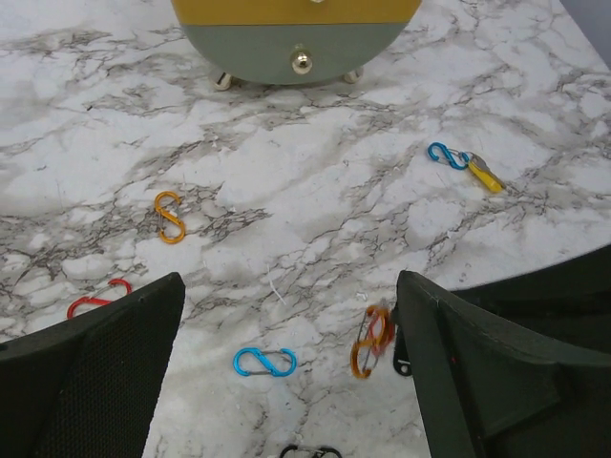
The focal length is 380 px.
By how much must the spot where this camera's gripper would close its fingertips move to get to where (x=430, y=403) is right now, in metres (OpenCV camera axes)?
(0.043, 0.032, -0.039)

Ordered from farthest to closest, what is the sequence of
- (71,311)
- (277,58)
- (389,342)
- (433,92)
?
(433,92) > (277,58) > (389,342) > (71,311)

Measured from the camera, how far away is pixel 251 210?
1.194 feet

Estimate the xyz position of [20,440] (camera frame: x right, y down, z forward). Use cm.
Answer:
(-5.0, 3.6, 6.5)

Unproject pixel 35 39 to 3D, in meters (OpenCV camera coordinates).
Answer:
(-0.290, -0.207, 0.394)

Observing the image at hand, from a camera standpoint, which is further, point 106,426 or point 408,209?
point 408,209

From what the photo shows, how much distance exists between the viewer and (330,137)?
413 millimetres

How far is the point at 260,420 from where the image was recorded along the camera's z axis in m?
0.298

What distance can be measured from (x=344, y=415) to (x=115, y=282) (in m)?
0.222

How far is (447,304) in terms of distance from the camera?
0.104 m

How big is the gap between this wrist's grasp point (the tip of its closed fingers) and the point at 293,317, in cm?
19.2

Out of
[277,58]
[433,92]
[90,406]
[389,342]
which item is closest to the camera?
[90,406]

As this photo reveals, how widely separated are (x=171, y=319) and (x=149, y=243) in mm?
224

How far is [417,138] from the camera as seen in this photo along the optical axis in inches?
17.07

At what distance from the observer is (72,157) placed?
1.154 ft

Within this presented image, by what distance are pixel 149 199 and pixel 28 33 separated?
239 mm

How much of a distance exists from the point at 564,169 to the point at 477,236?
0.169 m

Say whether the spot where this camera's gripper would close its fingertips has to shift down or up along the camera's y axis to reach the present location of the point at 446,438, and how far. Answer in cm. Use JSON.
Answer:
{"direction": "down", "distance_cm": 3.5}

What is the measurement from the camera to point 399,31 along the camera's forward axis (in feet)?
1.226

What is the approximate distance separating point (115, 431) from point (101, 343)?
2.5cm

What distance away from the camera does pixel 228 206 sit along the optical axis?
0.361 meters

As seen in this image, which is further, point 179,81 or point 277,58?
point 179,81

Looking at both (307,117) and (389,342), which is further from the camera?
(307,117)

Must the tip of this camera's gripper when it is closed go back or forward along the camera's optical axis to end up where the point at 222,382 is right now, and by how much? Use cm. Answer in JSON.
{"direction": "forward", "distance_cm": 15.4}

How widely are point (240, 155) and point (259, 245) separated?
0.330 ft

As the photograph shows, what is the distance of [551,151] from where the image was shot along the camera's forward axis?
1.527 feet

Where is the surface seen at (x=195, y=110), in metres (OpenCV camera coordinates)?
(-0.121, -0.131, 0.395)
